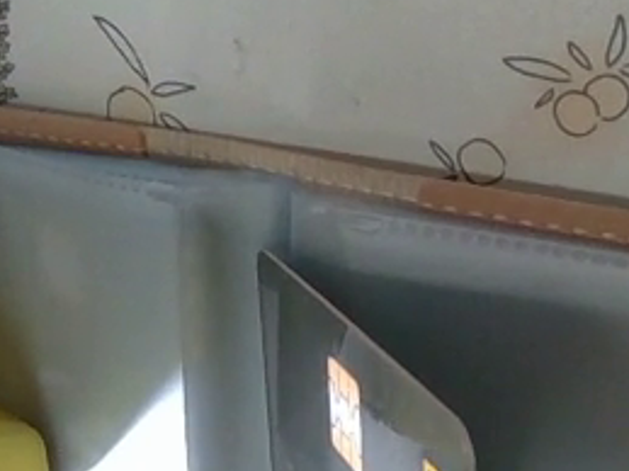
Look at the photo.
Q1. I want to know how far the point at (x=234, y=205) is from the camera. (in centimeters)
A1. 12 cm

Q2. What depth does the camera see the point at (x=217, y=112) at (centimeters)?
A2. 13 cm

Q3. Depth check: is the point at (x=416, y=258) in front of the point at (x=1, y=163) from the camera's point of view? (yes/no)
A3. Yes

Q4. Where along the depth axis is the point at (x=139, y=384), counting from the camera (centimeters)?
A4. 13 cm

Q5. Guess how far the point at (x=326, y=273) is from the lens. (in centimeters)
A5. 12 cm

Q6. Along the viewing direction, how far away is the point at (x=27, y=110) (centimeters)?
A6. 15 cm

